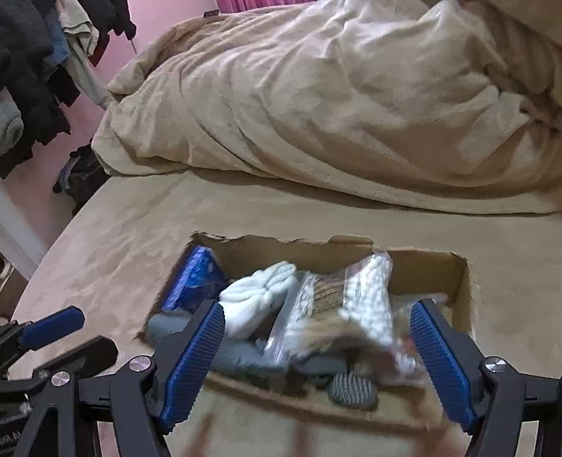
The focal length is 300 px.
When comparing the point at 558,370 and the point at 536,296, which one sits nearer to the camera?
the point at 558,370

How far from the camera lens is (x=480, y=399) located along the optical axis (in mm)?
56

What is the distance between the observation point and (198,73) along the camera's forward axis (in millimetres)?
453

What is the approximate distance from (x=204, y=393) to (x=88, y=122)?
1.842 metres

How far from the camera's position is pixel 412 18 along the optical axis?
34.7 centimetres

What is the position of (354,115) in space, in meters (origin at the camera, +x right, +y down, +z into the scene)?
(0.078, -0.123, 0.308)

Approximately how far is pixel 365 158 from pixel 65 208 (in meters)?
1.819

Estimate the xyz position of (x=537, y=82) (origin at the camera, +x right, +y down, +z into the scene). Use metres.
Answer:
(0.281, -0.165, 0.219)

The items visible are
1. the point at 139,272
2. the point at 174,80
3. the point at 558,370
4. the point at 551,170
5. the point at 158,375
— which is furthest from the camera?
the point at 174,80

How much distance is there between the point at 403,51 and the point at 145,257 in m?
0.419

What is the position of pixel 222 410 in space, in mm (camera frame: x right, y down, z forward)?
(-56, 159, 232)

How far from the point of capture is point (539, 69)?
20.7 cm

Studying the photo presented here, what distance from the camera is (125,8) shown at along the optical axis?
120.9 cm

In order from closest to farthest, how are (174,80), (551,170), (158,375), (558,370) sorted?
(158,375)
(558,370)
(551,170)
(174,80)

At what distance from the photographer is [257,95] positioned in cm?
37.8

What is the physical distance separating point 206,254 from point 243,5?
2826mm

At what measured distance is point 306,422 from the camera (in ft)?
0.679

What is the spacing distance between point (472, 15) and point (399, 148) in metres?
0.189

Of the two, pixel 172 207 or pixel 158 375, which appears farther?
pixel 172 207

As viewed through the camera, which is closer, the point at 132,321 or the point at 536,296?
the point at 536,296

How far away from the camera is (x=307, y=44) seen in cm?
36.3

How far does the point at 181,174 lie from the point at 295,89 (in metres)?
0.295

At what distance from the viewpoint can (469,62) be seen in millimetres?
229
